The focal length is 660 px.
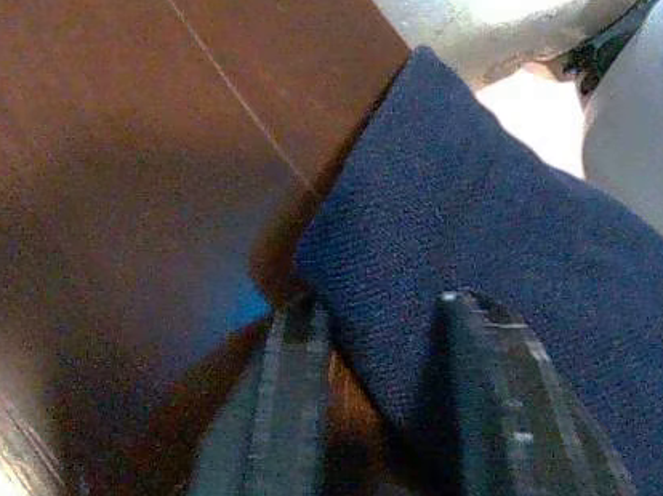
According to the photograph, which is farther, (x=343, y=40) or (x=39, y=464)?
(x=343, y=40)

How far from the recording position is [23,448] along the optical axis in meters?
0.089

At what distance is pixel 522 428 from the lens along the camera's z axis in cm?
7.5

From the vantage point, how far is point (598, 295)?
0.390ft

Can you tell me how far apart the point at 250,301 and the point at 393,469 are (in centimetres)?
3.5

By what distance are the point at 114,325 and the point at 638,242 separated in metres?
0.099

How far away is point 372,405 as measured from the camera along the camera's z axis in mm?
102

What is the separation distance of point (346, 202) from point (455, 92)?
33 mm

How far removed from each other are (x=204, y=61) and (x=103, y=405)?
0.198 feet

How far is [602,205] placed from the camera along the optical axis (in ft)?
0.424

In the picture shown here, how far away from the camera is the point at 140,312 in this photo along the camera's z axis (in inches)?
3.90

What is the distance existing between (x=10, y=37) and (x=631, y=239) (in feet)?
0.388

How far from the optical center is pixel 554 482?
0.228 ft

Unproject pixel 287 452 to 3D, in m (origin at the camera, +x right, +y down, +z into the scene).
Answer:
(-0.005, 0.022, 0.070)

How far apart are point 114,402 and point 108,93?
0.050 m

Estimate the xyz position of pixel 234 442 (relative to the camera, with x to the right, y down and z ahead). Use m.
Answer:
(-0.011, 0.021, 0.072)

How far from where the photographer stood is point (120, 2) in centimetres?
11.3

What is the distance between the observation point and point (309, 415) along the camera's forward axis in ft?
0.243

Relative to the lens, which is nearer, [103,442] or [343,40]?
[103,442]

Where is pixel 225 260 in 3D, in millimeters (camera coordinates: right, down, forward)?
(-17, 2, 107)
